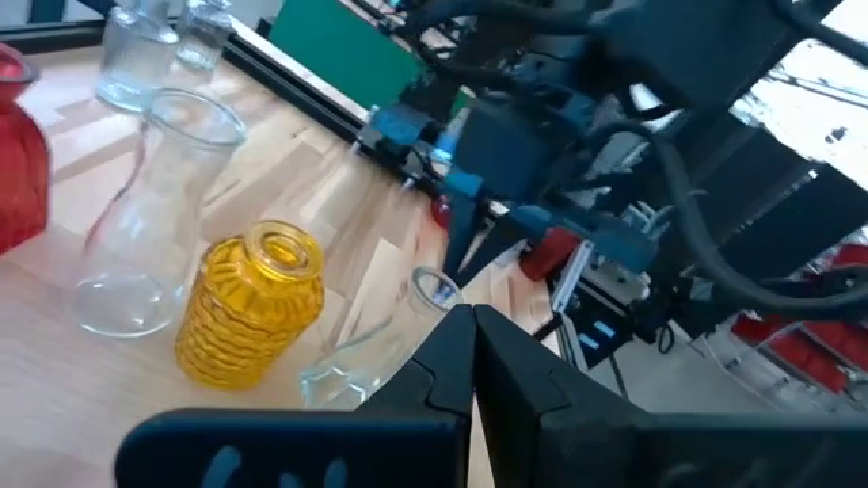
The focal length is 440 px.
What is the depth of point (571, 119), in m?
0.233
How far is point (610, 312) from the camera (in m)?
0.856
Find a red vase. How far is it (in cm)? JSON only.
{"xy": [22, 140], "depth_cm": 22.7}
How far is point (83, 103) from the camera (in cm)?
43.9
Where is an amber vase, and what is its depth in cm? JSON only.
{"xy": [258, 296], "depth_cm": 23.2}
